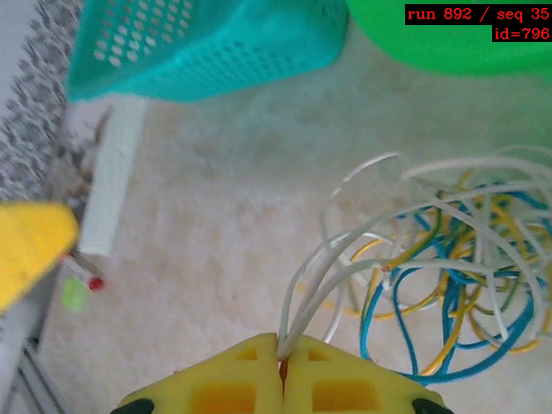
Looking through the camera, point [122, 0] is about 0.37 metres away.
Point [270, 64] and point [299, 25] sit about 0.05 metres from each other.
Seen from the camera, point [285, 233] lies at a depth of 0.28 metres.
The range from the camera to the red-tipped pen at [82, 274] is 0.47 metres.
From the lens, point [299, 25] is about 0.22 metres away.
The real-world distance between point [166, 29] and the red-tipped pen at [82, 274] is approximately 0.29 metres.
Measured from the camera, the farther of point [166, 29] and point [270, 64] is point [166, 29].
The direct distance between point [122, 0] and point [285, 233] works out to 0.28 metres.
